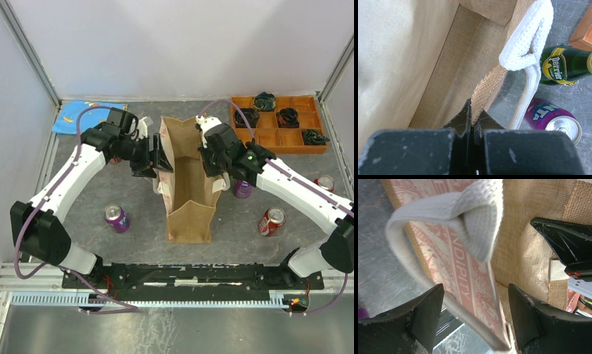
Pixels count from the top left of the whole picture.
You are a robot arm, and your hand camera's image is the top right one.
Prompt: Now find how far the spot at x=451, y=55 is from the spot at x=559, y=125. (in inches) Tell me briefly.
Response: Best guess: 9.6 inches.

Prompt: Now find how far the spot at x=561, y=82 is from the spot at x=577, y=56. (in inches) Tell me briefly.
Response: Best guess: 1.8 inches.

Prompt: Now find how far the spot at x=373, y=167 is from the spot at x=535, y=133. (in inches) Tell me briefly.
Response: Best guess: 1.4 inches.

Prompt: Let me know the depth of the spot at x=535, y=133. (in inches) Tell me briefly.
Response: Estimated at 1.3 inches.

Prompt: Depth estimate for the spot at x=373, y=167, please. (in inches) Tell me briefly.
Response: Approximately 1.1 inches.

